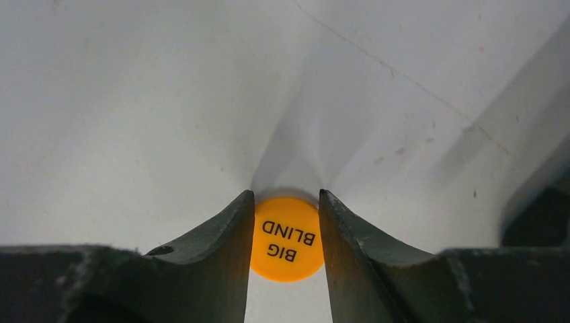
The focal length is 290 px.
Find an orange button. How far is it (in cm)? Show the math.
Location: (286, 238)
Endpoints: (287, 196), (287, 282)
Span in the image = 282 - 196 = 86 px
Physical span ≈ 4.7 cm
Depth = focal length · physical span / span in the image = 290 · 4.7 / 86 = 15.8 cm
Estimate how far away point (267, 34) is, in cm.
13.1
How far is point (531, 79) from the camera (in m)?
0.134
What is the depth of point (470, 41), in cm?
13.0
